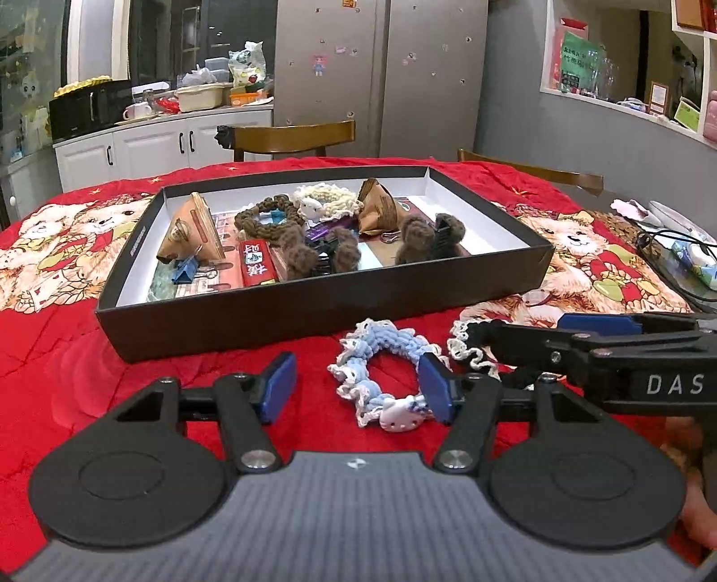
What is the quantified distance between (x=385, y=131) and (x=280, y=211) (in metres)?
1.176

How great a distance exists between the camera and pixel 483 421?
0.241 feet

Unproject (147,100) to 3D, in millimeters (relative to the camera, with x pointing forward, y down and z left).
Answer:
(1417, -1026, 1196)

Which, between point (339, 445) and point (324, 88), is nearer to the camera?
point (339, 445)

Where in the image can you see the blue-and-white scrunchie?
(381, 374)

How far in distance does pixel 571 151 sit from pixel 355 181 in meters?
1.008

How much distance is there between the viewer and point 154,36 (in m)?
1.395

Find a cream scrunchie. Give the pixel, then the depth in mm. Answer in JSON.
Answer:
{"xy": [330, 202], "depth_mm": 302}

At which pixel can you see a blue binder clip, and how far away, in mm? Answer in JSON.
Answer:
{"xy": [184, 273], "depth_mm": 219}

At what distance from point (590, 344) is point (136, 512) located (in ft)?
0.470

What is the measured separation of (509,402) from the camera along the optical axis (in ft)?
0.296

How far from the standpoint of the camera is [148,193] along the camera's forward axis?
0.404m

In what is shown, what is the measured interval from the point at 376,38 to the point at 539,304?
1.302 m

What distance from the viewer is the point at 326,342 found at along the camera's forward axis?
0.631 feet

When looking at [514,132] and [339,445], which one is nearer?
[339,445]

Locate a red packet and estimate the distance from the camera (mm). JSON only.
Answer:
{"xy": [258, 269], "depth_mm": 222}

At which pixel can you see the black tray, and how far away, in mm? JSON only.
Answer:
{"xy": [314, 305], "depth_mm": 183}

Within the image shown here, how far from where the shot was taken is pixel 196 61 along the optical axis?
155.0cm

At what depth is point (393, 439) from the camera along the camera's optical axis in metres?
0.141

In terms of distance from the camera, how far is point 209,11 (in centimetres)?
139.6

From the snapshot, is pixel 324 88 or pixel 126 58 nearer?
pixel 324 88

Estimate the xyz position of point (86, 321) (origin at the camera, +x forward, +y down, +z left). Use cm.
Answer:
(18.4, 2.9, 19.9)
